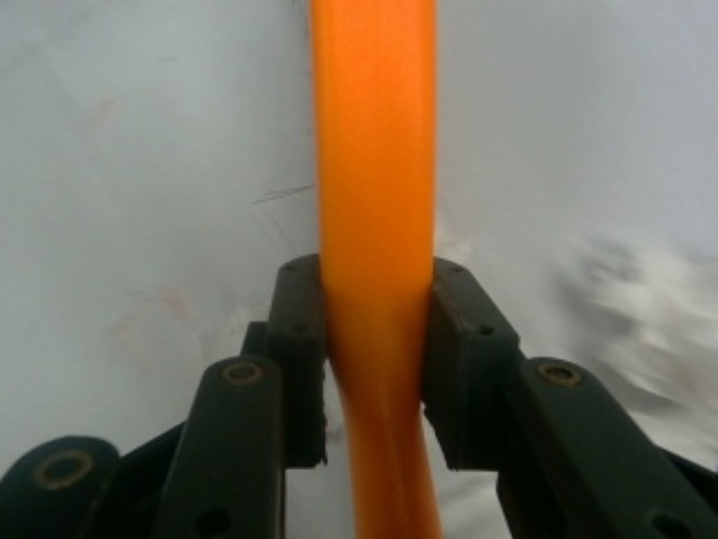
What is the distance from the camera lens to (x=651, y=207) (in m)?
0.153

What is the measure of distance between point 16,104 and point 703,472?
22.8 cm

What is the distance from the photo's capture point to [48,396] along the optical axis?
163 mm

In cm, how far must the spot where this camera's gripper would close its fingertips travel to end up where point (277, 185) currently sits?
7.1

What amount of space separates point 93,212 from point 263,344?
0.122 m

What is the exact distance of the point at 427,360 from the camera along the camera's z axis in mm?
93

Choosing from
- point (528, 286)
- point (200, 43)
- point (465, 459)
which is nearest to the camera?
point (465, 459)

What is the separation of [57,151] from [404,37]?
0.501 feet

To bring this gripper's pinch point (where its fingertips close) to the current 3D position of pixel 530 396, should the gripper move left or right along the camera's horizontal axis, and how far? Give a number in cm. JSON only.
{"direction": "right", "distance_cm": 2.2}

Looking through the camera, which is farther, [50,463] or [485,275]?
[485,275]

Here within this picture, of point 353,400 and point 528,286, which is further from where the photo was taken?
point 528,286

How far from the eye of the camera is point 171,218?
0.550 feet

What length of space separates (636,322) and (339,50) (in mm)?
122

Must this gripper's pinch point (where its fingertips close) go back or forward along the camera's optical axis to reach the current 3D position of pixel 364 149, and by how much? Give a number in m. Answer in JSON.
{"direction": "back", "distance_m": 0.028}

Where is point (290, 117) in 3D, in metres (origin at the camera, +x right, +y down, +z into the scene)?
(-0.024, -0.053, 0.169)

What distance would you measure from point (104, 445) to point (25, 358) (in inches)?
5.42

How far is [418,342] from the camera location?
0.308 feet

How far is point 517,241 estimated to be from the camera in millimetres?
156

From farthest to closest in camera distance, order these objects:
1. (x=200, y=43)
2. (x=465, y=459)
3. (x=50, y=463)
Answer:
1. (x=200, y=43)
2. (x=465, y=459)
3. (x=50, y=463)

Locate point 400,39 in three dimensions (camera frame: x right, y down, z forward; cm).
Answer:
(0.7, -3.8, 8.1)

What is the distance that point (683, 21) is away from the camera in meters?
0.160

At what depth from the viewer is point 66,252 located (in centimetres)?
16.9

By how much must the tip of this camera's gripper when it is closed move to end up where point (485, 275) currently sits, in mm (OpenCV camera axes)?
(38, -7, 43)

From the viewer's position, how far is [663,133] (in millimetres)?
156

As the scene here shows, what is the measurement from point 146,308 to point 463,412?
12.4cm

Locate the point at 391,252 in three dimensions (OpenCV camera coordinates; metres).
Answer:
(0.006, -0.003, 0.088)
